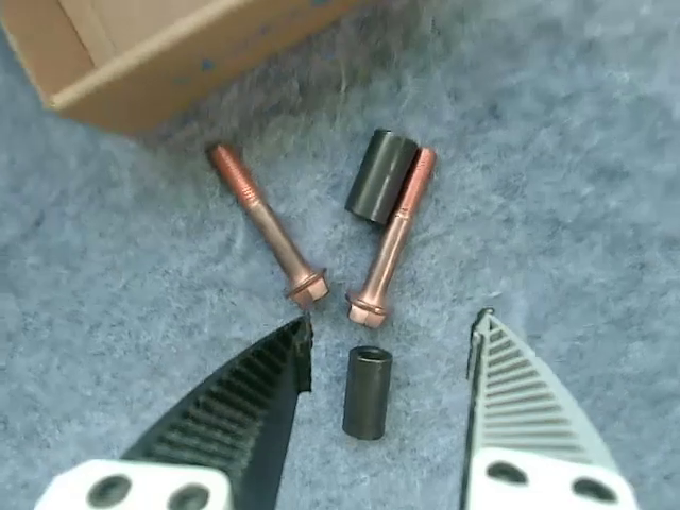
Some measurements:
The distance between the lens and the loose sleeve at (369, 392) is 18.9 cm.
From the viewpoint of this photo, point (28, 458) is 21.9 cm away.
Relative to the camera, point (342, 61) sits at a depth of 19.0 cm.
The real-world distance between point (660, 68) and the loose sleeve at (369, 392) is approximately 16.6 cm.
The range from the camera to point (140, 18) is 19.1 cm.
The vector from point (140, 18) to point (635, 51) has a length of 19.2 cm.
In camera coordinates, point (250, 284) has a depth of 20.2 cm.
